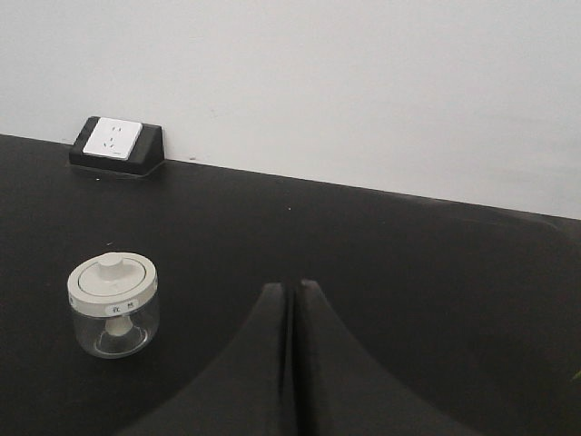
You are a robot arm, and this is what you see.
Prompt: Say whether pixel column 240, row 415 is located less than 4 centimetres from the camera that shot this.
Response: No

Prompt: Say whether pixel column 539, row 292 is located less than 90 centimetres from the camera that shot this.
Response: Yes

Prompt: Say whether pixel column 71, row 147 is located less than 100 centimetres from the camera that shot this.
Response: Yes

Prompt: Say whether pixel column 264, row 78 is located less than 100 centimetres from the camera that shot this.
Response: Yes

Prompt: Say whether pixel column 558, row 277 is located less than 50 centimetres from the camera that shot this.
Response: No

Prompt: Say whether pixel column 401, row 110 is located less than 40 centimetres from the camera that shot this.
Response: No

